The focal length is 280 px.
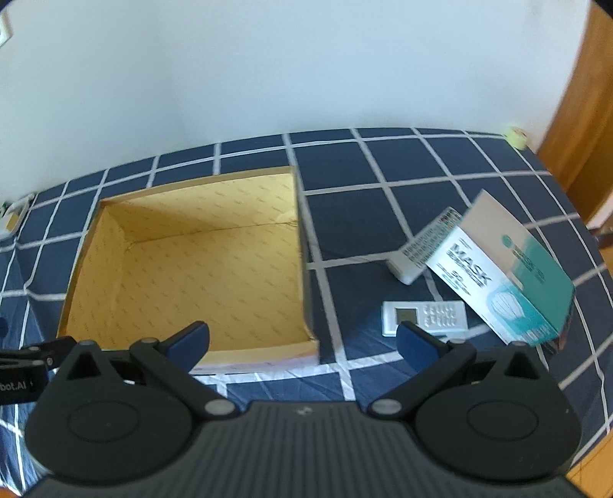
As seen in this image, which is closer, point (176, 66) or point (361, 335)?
point (361, 335)

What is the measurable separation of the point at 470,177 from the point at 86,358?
2.187 feet

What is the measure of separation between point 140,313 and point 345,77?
23.25 inches

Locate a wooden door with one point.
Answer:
(582, 99)

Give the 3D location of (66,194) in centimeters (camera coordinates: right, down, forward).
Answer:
(-63.3, -17.3, 56.6)

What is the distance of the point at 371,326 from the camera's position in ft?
1.23

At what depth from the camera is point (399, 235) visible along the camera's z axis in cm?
45.2

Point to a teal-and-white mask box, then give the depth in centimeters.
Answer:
(502, 268), 28.3 centimeters

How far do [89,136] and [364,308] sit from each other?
28.50 inches

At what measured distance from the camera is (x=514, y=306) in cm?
28.8

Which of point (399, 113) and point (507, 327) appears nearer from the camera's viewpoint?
point (507, 327)

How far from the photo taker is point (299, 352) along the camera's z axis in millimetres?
270

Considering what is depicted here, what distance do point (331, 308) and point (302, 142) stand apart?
380 millimetres

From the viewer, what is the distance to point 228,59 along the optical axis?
17.93 inches

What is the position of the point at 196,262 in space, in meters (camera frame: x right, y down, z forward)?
(-0.165, 0.006, 0.431)

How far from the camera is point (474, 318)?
36.8 centimetres

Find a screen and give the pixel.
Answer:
[406, 315]

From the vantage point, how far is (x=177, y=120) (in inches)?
21.56

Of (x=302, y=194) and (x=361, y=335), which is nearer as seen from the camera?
(x=361, y=335)

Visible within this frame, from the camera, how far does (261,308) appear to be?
38.7 cm

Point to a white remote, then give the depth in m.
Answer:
(421, 248), 0.406 m
